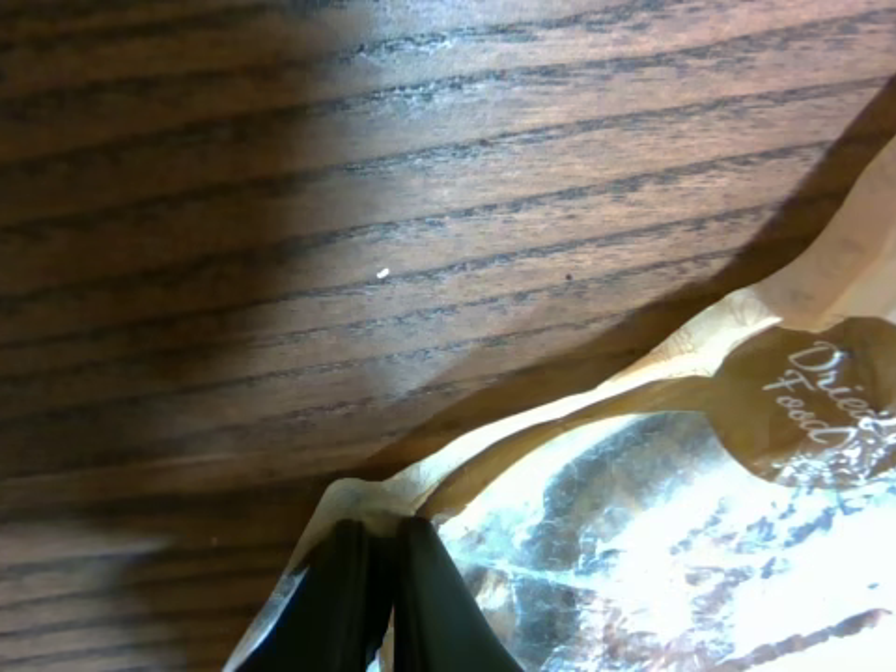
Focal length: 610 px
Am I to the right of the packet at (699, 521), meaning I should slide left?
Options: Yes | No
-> No
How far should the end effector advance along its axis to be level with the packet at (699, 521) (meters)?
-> 0.008 meters.
